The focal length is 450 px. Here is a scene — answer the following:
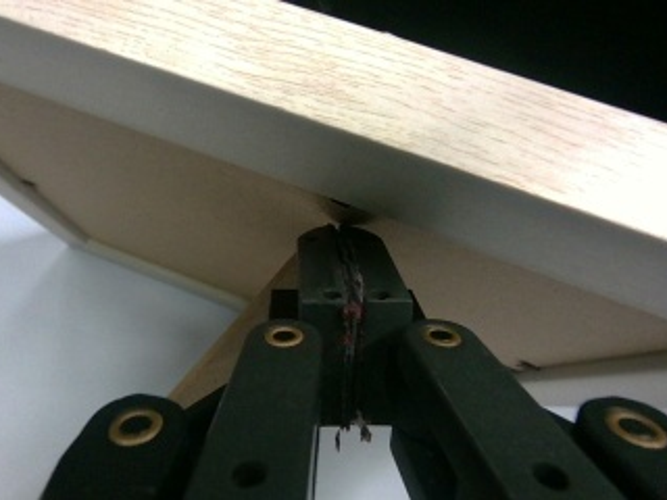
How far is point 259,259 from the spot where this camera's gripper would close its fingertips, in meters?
0.075

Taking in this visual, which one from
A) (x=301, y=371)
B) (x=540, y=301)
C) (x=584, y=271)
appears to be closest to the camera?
(x=301, y=371)

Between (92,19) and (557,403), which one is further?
(557,403)

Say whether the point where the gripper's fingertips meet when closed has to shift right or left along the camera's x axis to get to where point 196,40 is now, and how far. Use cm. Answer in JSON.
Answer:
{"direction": "left", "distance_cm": 2.1}

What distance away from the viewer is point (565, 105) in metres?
0.075

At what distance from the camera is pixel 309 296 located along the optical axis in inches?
3.16

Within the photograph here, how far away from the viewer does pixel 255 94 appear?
6.8 centimetres

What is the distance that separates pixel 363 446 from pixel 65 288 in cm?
17.8

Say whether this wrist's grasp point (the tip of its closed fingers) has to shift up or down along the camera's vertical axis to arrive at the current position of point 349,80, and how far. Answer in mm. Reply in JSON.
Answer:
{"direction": "up", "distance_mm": 34}

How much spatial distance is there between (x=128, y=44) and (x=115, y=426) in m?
0.057

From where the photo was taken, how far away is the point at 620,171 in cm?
7.3

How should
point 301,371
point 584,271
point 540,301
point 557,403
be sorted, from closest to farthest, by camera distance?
point 301,371 < point 584,271 < point 540,301 < point 557,403

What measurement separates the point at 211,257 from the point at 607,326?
0.152 m

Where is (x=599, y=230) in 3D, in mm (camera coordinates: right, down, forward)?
(48, -4, 86)

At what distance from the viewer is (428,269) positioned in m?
0.134

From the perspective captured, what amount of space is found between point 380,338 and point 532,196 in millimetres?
33

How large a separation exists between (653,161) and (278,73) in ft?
0.196

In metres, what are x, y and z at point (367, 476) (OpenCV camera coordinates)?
(0.016, 0.105, 0.212)

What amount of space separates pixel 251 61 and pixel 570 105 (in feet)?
0.167

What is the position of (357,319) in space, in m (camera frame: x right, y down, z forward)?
(0.004, 0.012, 0.081)

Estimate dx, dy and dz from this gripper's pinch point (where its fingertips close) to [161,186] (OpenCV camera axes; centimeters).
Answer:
(-5.6, -2.9, 3.1)

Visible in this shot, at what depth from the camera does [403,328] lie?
8.1 cm

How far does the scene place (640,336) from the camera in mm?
144

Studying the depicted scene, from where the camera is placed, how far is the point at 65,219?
223 mm

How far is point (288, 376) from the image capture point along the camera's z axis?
0.205ft

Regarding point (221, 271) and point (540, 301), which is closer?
point (540, 301)
